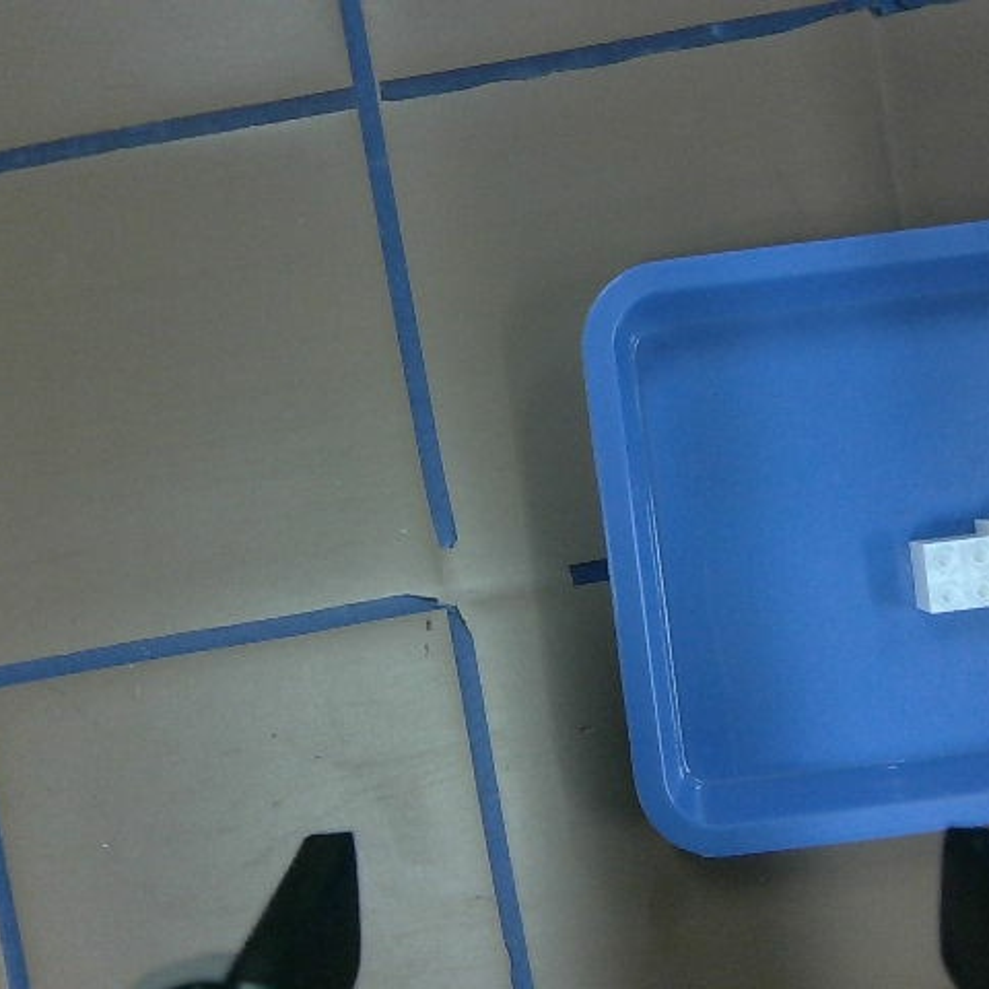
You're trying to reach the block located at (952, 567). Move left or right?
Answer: Right.
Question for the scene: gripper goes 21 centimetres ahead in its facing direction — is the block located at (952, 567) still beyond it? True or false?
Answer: True.
